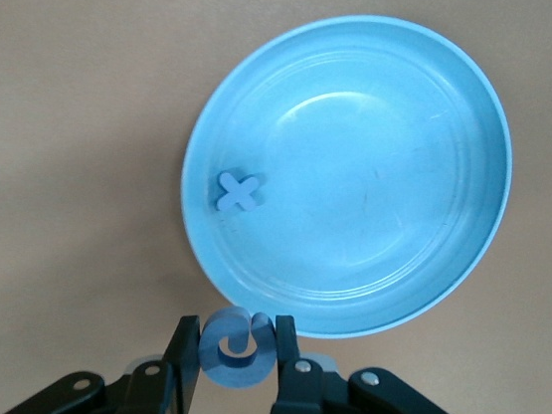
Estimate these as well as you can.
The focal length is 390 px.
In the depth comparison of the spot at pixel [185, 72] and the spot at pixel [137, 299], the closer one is the spot at pixel [185, 72].
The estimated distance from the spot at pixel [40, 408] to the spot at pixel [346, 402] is 8.1 centimeters.
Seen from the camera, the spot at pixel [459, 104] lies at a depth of 23.0 centimeters.
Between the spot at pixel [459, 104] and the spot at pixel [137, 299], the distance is 24.0 centimeters.
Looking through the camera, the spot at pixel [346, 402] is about 10.9 centimeters away.
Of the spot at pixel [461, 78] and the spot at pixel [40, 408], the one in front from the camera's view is the spot at pixel [40, 408].
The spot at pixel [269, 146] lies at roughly 23.3 centimeters from the camera.
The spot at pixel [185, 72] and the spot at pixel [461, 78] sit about 15.8 centimeters from each other.
